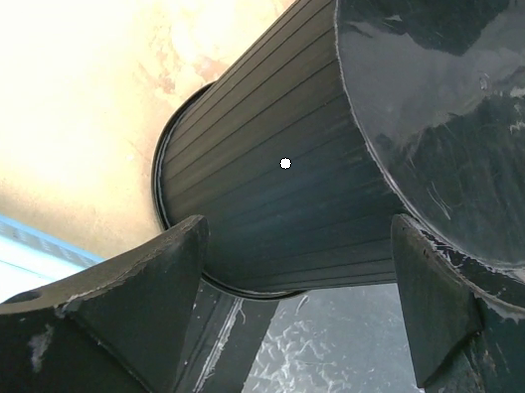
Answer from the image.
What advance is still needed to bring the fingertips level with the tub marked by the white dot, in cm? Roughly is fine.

4 cm

